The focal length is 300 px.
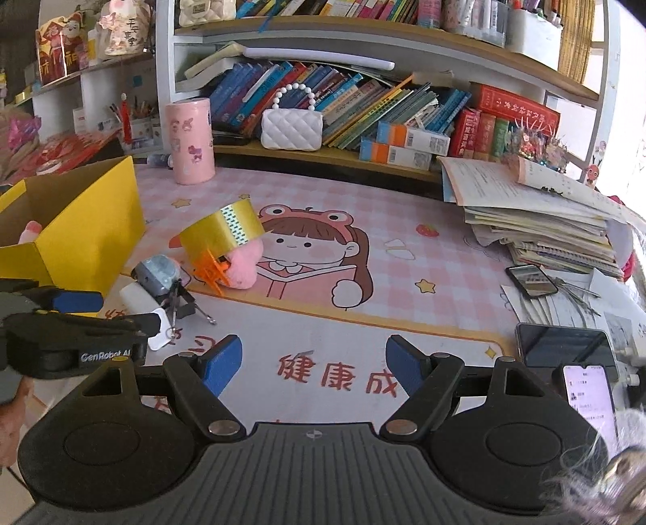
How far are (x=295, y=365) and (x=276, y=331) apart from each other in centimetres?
4.1

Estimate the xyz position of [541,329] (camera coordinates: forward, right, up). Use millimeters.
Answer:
(251, 248, -66)

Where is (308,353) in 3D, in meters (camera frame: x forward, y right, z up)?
(0.256, -0.003, -0.074)

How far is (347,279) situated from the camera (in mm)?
338

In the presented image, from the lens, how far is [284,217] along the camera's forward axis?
44.5 cm

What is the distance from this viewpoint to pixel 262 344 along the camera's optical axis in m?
0.261

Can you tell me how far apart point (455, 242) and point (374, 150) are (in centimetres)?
25.3

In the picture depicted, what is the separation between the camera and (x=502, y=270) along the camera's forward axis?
1.209ft

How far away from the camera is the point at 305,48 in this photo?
0.552 m

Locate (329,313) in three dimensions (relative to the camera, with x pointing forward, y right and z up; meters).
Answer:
(0.295, 0.017, -0.045)

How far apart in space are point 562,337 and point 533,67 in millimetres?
476

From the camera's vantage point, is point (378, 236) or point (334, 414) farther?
point (378, 236)

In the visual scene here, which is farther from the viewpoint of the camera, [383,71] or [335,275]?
[383,71]

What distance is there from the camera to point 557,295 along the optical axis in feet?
1.027

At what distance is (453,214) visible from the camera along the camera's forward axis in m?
0.494

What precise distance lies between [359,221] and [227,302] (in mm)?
243

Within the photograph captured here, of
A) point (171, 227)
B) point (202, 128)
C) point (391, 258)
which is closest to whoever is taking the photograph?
point (391, 258)

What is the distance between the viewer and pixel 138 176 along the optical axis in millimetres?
572

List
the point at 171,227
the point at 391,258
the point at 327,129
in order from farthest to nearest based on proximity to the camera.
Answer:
1. the point at 327,129
2. the point at 171,227
3. the point at 391,258

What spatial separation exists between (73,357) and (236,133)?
0.640m

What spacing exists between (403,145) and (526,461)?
0.584 m

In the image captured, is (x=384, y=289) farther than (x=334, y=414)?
Yes

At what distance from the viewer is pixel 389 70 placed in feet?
1.646
